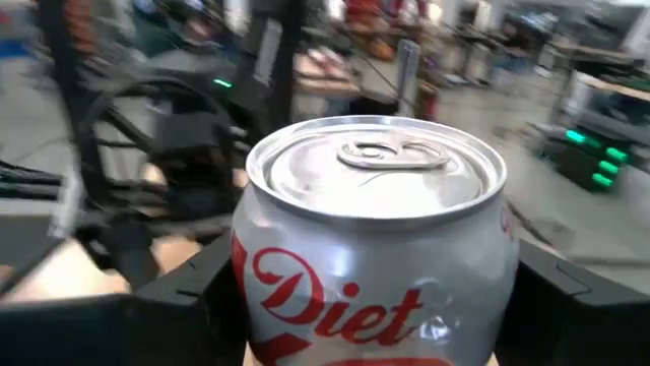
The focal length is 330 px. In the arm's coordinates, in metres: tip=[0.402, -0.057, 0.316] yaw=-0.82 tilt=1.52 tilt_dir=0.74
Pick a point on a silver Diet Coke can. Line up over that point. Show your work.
Silver Diet Coke can: at (371, 233)
Spot straight below the gripper: (355, 237)
Offset right in the image ≈ -0.005 m (measured in the arm's xy plane; from this camera angle, the point appears right of the landing spot)
Offset up in the image ≈ -0.043 m
Image right, in the arm's axes = (cos(yaw), sin(yaw)) = (cos(-0.82), sin(-0.82)) = (0.682, -0.731)
Image up, in the arm's axes = (-sin(yaw), cos(yaw)) = (0.731, 0.682)
Move = offset right · image right + offset up · image up = -0.005 · (0.682, -0.731) + (-0.043) · (0.731, 0.682) = (-0.035, -0.026) m
Goal = tip + move = (0.402, -0.057) + (-0.035, -0.026) = (0.367, -0.083) m
Distance to move = √((-0.035)² + (-0.026)²) = 0.044 m
Lined up before moving (within 0.02 m)? 0.044 ≥ 0.02, so no
